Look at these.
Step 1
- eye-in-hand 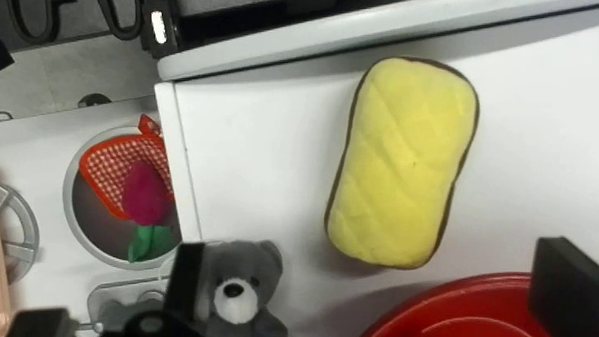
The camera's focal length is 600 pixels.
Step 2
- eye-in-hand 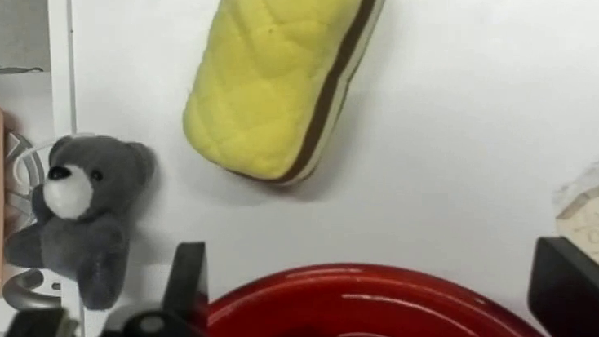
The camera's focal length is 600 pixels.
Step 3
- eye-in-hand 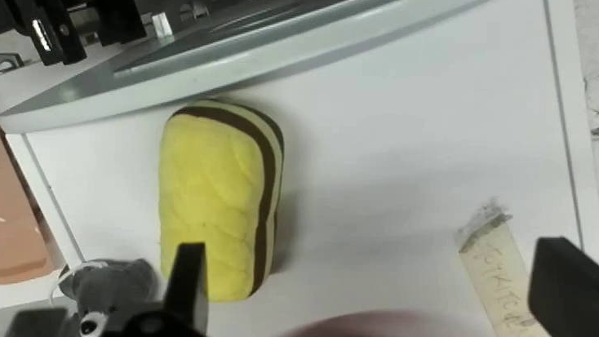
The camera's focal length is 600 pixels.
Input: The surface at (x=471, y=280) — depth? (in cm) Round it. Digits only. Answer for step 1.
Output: 27
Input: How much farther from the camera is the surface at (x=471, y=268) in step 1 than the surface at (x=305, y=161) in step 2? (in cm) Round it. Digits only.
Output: 9
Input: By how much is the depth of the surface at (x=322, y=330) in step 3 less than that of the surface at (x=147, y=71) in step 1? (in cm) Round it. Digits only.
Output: 75
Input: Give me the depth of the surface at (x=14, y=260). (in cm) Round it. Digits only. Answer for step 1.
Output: 65
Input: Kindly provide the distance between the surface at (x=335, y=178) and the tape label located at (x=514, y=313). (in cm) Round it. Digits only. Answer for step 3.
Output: 11
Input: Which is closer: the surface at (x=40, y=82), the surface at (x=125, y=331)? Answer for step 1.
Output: surface at (x=125, y=331)
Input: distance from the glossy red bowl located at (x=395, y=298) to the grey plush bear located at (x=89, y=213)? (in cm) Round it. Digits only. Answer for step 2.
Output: 11
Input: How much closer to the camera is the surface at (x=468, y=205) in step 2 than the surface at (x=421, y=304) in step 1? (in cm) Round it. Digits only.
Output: 4
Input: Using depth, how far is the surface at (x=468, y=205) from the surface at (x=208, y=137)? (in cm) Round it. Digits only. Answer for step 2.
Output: 10
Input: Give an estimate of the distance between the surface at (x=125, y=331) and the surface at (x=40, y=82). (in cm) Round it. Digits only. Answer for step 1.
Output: 106
